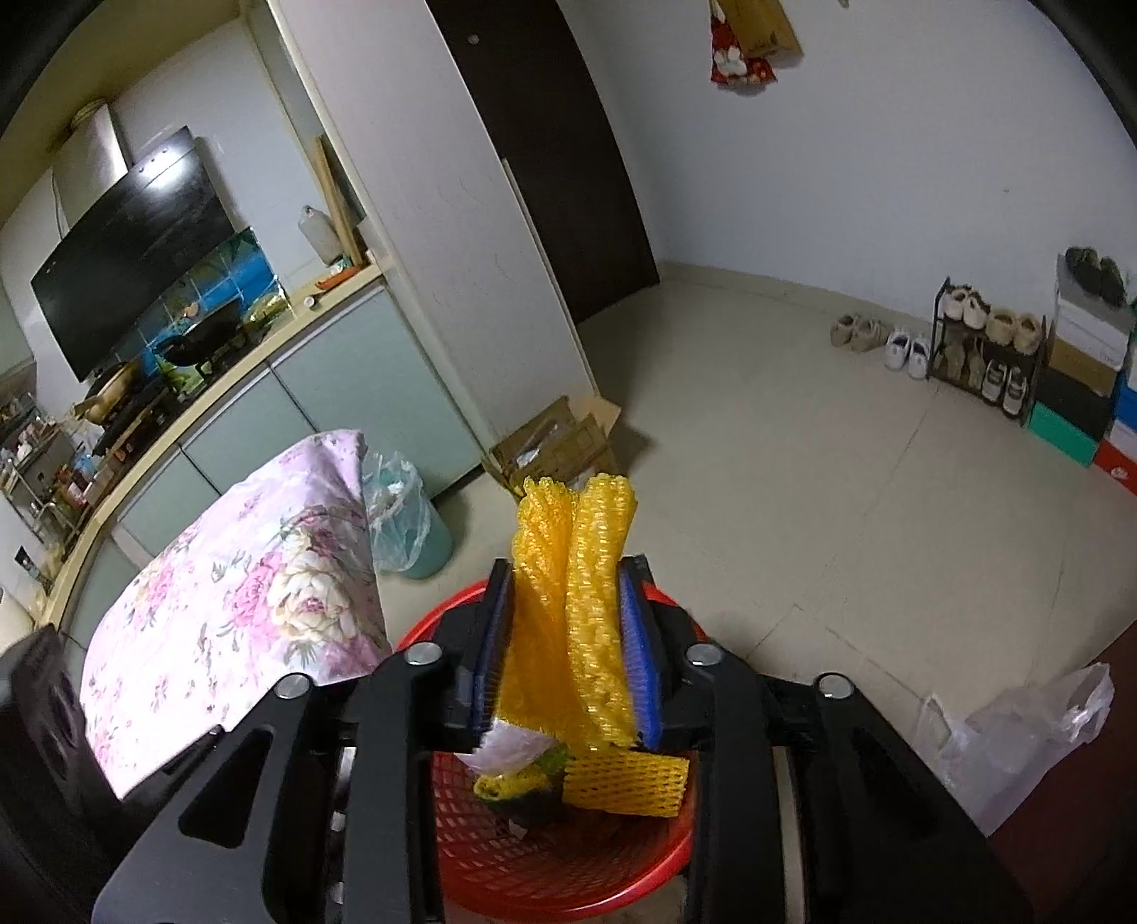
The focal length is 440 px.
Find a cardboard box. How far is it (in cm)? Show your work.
Position in the image: (570, 431)
Opposite edges: (483, 460), (611, 430)
Apparent size = √((611 - 483)² + (460 - 430)²) = 131 px
True size ≈ 34.0 cm
Distance from the camera = focal length · true size / apparent size = 440 · 34.0 / 131 = 114.2 cm
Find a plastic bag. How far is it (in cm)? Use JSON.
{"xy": [396, 498], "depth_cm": 106.0}
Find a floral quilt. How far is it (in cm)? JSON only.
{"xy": [266, 588], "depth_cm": 30.4}
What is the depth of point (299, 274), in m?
1.275
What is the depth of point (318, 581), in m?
0.305
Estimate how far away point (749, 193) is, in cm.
142.0
